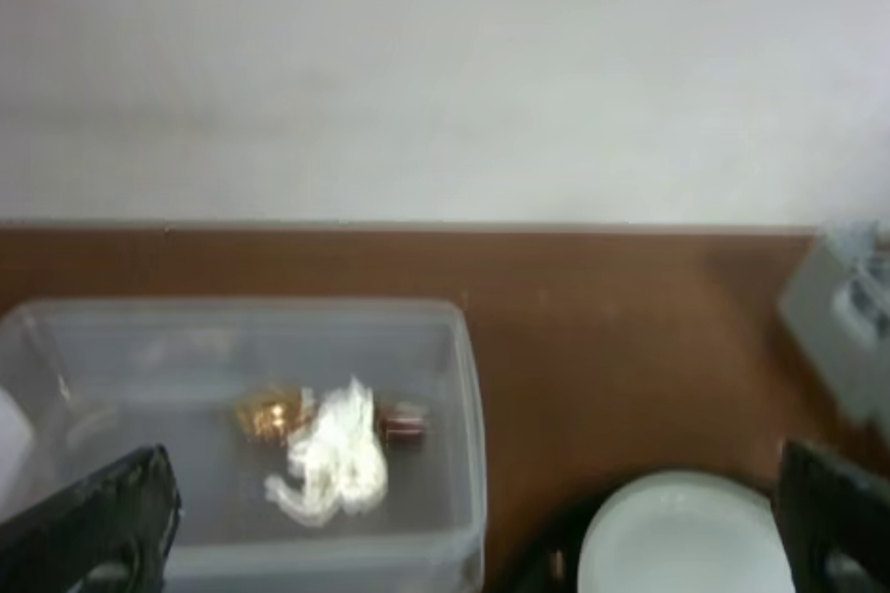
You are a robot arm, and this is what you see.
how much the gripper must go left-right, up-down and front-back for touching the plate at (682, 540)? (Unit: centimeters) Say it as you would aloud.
right by fifteen centimetres, down by thirty centimetres and forward by twenty-three centimetres

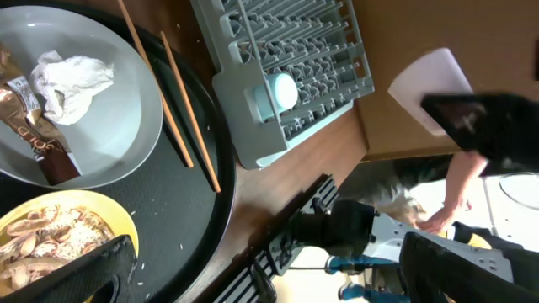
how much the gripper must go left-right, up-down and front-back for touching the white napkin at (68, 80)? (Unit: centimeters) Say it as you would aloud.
left by nineteen centimetres, up by two centimetres and forward by nineteen centimetres

